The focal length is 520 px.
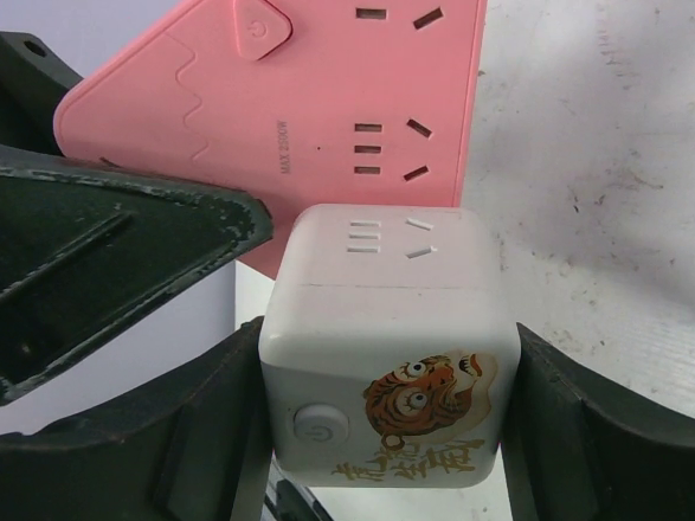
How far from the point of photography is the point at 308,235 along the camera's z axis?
0.13 meters

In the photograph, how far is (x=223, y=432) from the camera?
97 millimetres

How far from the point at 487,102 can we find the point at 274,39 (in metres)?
0.16

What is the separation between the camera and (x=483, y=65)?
10.11 inches

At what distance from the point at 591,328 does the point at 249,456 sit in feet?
0.52

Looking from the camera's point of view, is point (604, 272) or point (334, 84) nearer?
point (334, 84)

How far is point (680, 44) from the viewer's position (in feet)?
0.56

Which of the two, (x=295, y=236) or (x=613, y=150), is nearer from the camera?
(x=295, y=236)

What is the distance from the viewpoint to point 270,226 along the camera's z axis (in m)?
0.14

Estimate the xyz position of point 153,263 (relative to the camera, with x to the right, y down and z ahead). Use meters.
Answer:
(-0.052, 0.001, 0.145)

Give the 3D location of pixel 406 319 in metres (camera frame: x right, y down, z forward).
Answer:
(0.013, 0.012, 0.107)

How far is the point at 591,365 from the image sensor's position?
0.21 meters

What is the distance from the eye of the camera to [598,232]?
20.3cm

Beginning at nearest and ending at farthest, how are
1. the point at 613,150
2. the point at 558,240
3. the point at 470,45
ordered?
the point at 470,45, the point at 613,150, the point at 558,240

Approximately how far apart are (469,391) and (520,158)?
16.0cm

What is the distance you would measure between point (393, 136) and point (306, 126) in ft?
0.08

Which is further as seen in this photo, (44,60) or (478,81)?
(478,81)

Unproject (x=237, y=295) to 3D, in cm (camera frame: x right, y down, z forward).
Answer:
(-13.3, 4.3, 64.7)

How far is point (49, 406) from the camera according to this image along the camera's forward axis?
58.7cm

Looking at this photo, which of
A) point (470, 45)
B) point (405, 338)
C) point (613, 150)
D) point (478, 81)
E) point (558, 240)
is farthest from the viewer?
point (478, 81)

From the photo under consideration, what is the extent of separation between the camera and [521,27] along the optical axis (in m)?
0.23

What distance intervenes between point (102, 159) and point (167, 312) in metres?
0.51

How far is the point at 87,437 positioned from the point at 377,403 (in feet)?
0.20
